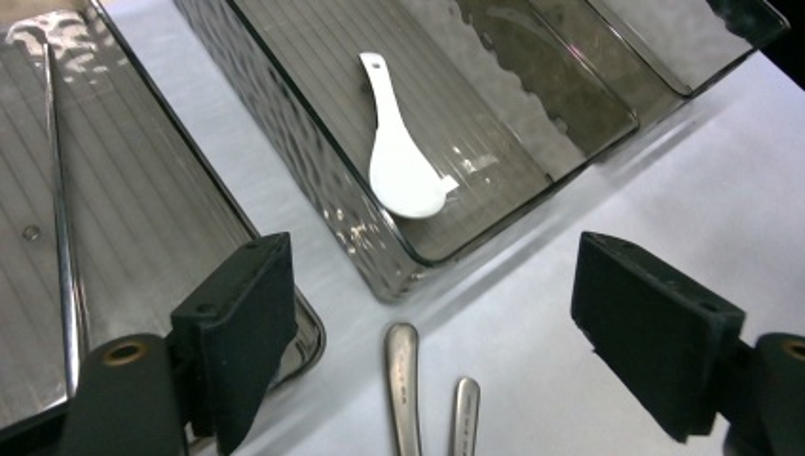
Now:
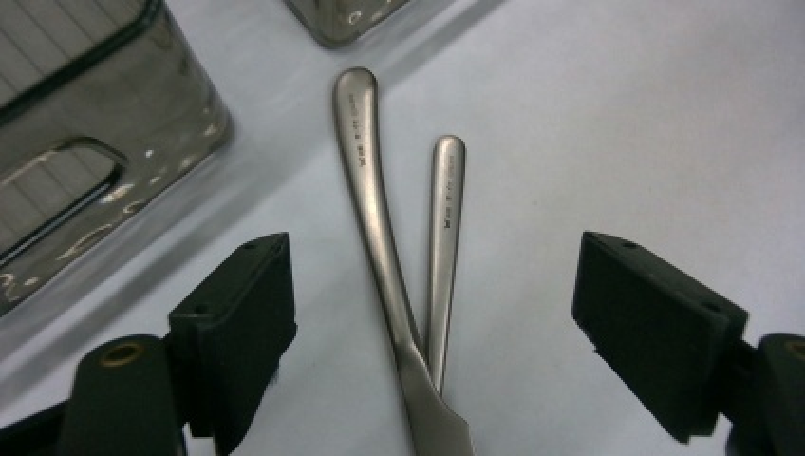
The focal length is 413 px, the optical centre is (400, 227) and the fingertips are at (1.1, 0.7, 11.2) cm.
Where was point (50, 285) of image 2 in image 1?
out of view
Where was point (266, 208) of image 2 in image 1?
[325, 430]
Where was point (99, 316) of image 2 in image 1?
out of view
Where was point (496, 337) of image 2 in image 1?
out of view
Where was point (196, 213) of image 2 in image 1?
[270, 431]
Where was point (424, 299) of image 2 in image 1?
out of view
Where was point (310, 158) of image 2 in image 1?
[362, 390]
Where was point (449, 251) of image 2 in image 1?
out of view
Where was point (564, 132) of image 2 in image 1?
[553, 378]
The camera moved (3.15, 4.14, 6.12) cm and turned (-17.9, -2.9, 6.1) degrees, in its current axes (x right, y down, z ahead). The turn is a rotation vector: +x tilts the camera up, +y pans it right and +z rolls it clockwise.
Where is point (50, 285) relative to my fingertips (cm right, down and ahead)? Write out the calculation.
Match in image 1: out of view, so can't triangulate
Depth ≈ 13.7 cm
Right of the camera ≈ -11.8 cm
Down from the camera ≈ 2.0 cm
Offset = (right, down, depth) - fingertips = (-11.8, 2.0, 13.7) - (1.1, 0.7, 11.2) = (-12.9, 1.3, 2.5) cm
If I closed now, would that point be between the fingertips? no
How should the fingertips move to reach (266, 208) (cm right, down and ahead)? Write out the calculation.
Match in image 1: (325, 430)
Lens distortion: small
Corrected for the turn = (325, 430) rotated by (17.9, 2.9, -6.1) degrees = (366, 291)
Shift in x = 366 - 266 = 100 px
Pixels from centre = 366 - 400 = -34 px
Depth = (focal length × move right - pixels from centre × move ahead) / shift = (413 × 3.15 - (-34) × 6.12) / 100 = (1300.95 - (-208.08)) / 100 = 1509.03 / 100 = 15.1 cm
Right of the camera = (x - centre x) × depth / focal length = (266 - 400) × 15.1 / 413 = -4.9 cm
Down from the camera = (y - centre y) × depth / focal length = (208 - 227) × 15.1 / 413 = -0.7 cm
Offset = (right, down, depth) - fingertips = (-4.9, -0.7, 15.1) - (1.1, 0.7, 11.2) = (-6.0, -1.4, 3.9) cm
If I closed now, would that point be between the fingertips? no
